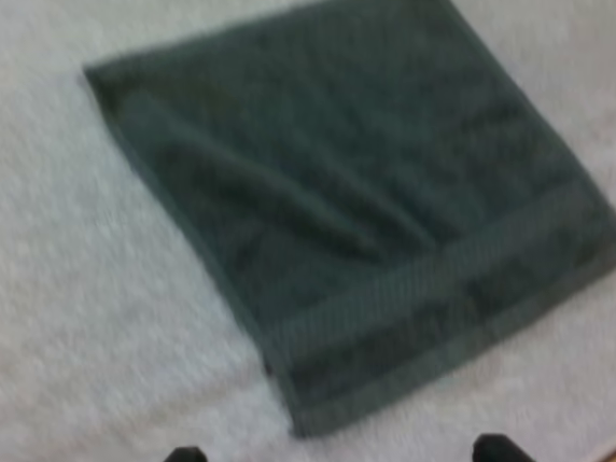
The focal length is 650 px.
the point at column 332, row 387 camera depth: 302mm
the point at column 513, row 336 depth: 334mm
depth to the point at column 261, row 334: 303mm
